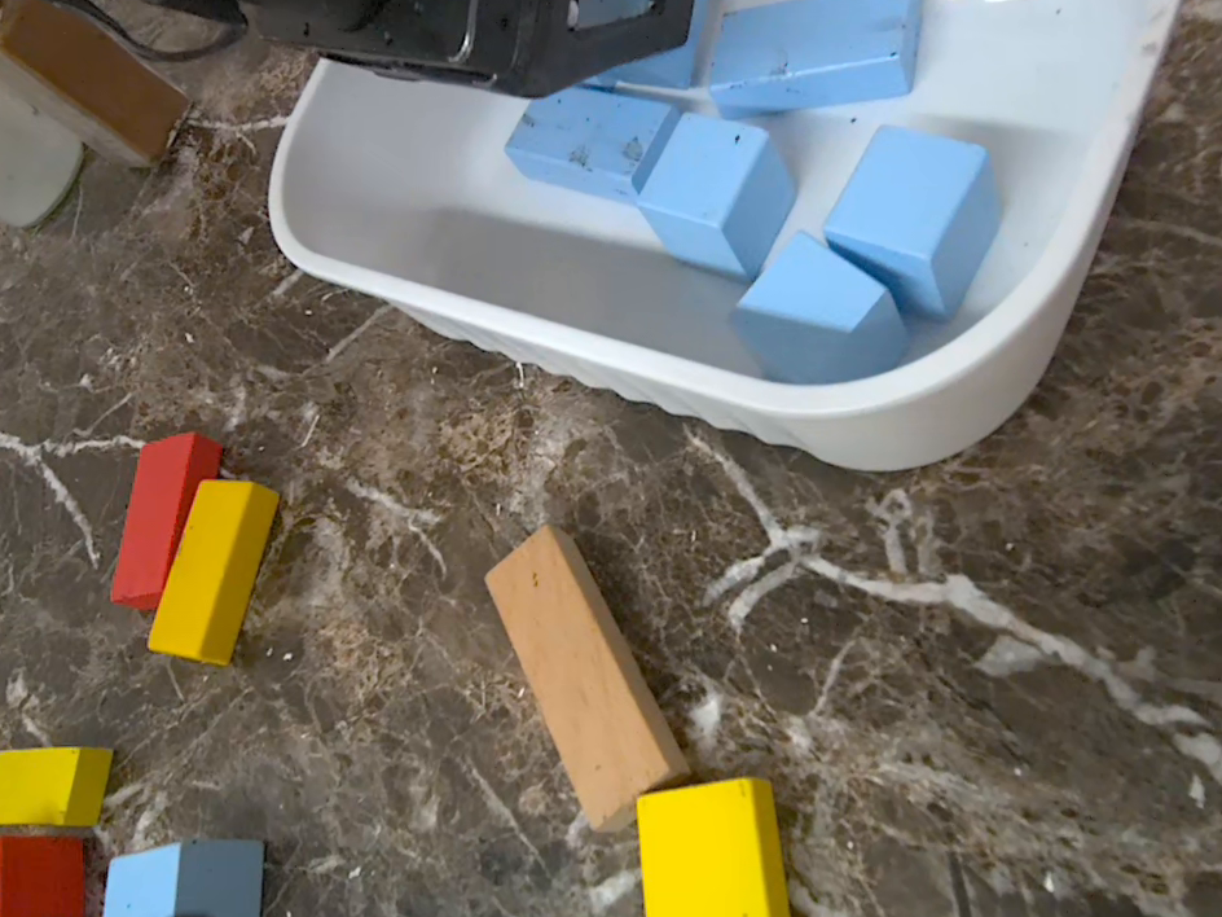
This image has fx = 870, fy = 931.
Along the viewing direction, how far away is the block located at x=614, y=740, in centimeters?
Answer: That's 21.6 centimeters.
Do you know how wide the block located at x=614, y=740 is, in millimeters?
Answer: 28 millimeters wide.
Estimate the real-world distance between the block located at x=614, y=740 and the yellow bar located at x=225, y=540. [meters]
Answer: The distance is about 0.172 meters.
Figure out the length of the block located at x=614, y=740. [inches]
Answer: It's 2.8 inches long.
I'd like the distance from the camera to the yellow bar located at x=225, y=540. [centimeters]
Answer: 30.7 centimeters from the camera.
